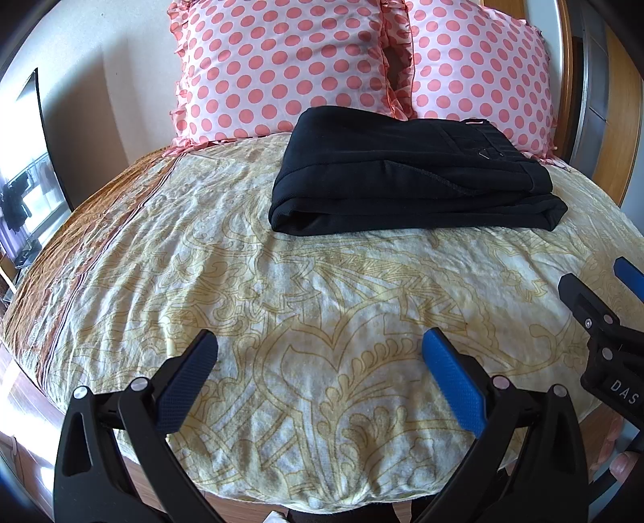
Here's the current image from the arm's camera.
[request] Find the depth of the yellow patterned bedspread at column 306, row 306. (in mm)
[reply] around 135 mm
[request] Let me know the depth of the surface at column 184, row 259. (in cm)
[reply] around 16.9 cm
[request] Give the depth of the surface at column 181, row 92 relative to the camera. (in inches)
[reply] around 15.9 in
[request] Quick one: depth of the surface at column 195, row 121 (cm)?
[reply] around 39.4 cm
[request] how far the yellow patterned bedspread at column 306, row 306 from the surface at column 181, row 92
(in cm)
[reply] around 59.0 cm
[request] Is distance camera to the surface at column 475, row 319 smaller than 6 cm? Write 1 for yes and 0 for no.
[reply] 0
